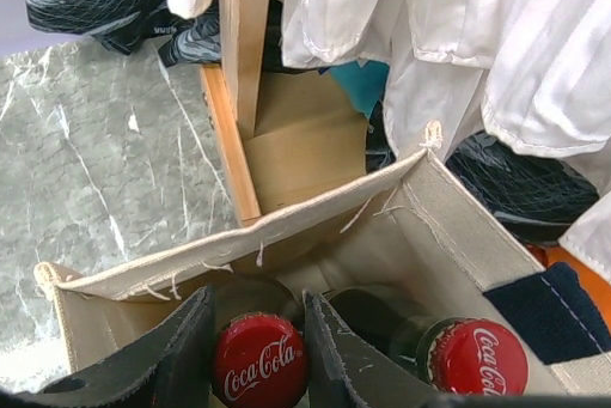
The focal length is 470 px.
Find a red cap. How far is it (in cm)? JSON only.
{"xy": [261, 355], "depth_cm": 12.2}
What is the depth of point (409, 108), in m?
0.254
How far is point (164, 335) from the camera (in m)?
0.102
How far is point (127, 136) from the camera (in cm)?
41.5
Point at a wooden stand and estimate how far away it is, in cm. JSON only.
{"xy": [289, 129], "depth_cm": 42.6}
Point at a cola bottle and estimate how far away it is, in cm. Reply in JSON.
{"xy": [463, 355], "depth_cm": 13.0}
